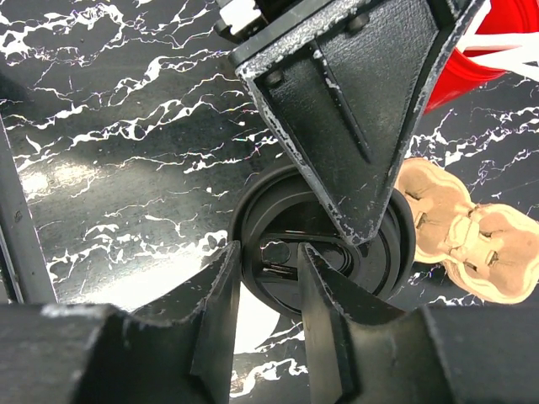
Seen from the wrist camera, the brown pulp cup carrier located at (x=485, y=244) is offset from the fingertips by 272 mm right.
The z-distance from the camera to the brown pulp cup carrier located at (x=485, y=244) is 415 mm.
